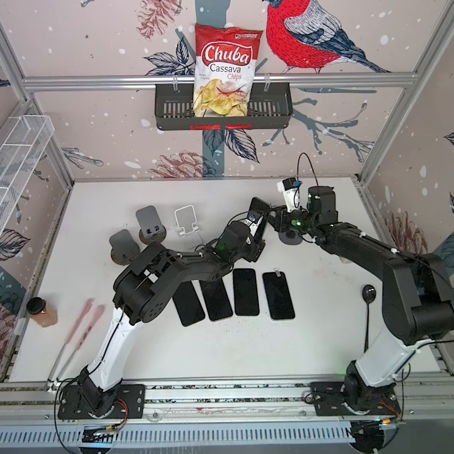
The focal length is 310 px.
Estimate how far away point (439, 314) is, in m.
0.482
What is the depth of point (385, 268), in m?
0.508
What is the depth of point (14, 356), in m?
0.832
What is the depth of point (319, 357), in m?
0.816
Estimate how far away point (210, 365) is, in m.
0.789
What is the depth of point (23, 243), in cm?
98.4
